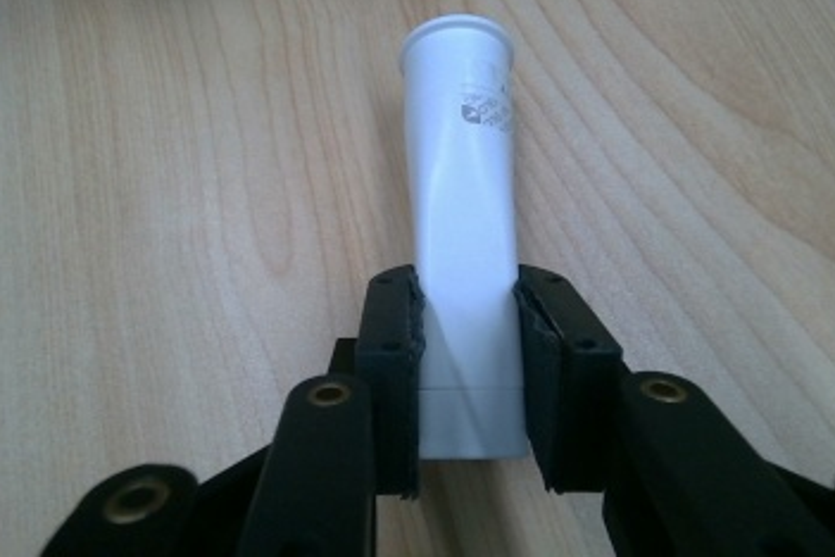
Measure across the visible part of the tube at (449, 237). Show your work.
Actual size: about 1.6 cm
Edges: (414, 239), (514, 235)
Size in the image = sqrt((514 - 414)^2 + (239 - 235)^2) = 100 px
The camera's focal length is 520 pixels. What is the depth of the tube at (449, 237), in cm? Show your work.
Distance = focal length * actual size / size in the image = 520 * 1.6 / 100 = 8.3 cm
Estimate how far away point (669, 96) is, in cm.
13.3
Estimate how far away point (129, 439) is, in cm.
10.5
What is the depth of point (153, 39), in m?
0.139
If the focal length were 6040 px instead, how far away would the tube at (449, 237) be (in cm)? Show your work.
Distance = focal length * actual size / size in the image = 6040 * 1.6 / 100 = 96.6 cm
